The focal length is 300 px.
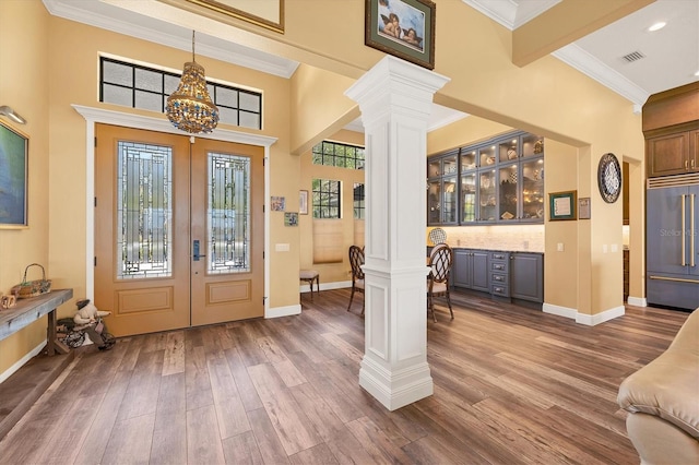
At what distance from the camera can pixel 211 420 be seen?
2.10 metres

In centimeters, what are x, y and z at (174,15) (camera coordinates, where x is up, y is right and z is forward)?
(125, -101, 173)

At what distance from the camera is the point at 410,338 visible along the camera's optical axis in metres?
2.41

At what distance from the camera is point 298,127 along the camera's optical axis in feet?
14.5

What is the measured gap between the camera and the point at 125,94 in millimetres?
3754

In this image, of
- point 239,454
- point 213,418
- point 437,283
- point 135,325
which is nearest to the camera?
point 239,454

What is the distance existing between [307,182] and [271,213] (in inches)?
78.7

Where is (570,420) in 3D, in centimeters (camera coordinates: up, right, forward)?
(-131, 153, 208)

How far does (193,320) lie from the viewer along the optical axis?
4074mm

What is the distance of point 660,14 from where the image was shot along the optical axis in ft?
10.2

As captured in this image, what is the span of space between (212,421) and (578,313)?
15.8ft

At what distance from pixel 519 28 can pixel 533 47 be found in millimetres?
290

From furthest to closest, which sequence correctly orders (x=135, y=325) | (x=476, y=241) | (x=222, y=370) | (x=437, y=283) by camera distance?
1. (x=476, y=241)
2. (x=437, y=283)
3. (x=135, y=325)
4. (x=222, y=370)

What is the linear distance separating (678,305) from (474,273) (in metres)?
3.04

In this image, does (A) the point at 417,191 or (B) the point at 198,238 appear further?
(B) the point at 198,238

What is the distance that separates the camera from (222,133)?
4129 mm

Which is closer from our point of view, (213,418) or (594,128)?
(213,418)

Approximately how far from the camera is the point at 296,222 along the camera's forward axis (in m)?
4.81

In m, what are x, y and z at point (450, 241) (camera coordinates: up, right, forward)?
(-0.21, 2.33, 6.93)

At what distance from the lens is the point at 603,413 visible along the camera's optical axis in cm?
217

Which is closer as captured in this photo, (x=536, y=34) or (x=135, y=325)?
(x=536, y=34)

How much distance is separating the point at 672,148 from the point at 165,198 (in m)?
7.77

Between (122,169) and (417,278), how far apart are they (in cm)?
374
